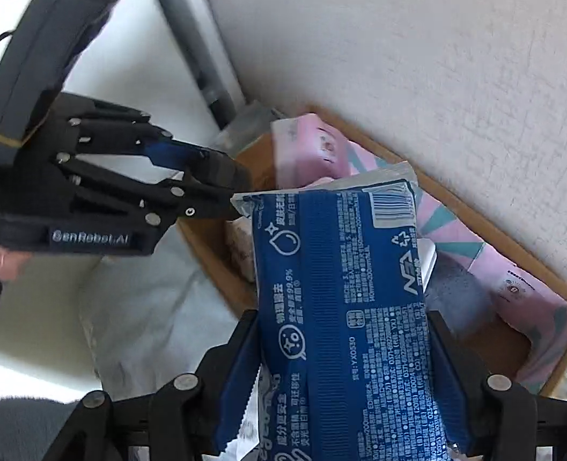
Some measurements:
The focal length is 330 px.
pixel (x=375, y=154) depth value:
28cm.
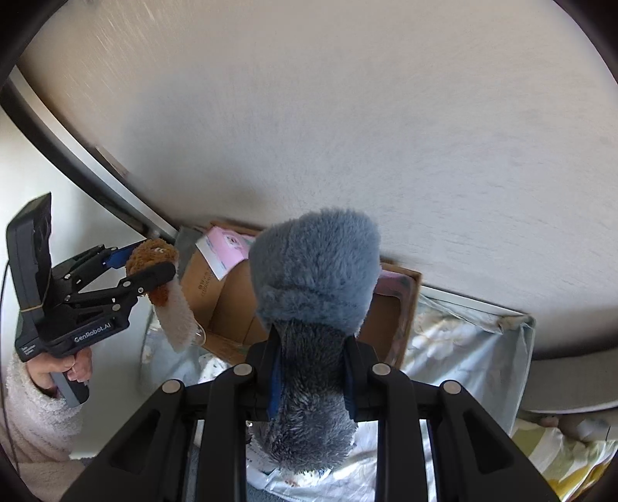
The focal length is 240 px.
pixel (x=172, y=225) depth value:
44cm.
